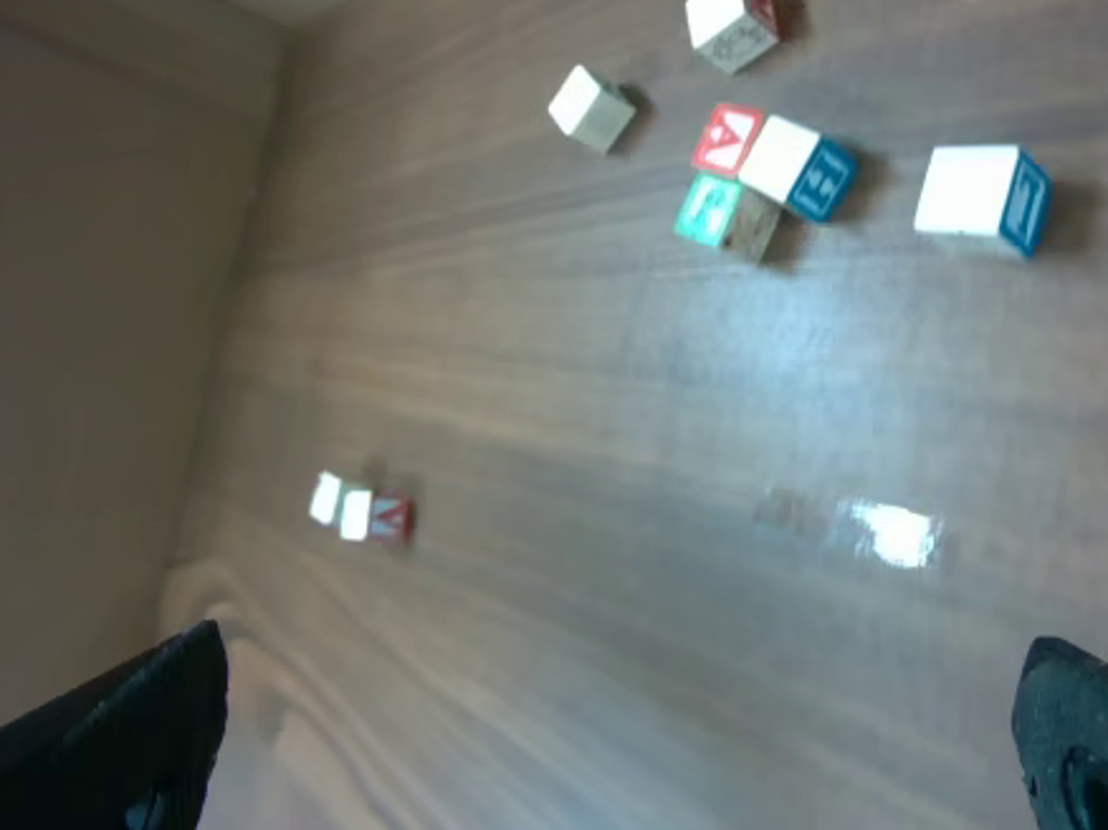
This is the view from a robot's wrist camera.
Is the whitish block @ column 593, row 112 narrow enough to go between the gripper's fingers at their full opening of 20 millimetres?
Options: No | Yes
Answer: No
Is the whitish cube @ column 727, row 216 thinner than 10 millimetres across?
Options: Yes | No
Answer: No
With the wrist camera held in place, toward which side should the whitish cube @ column 727, row 216 be moved to centre it horizontally in the image?
Options: right | left
Answer: left
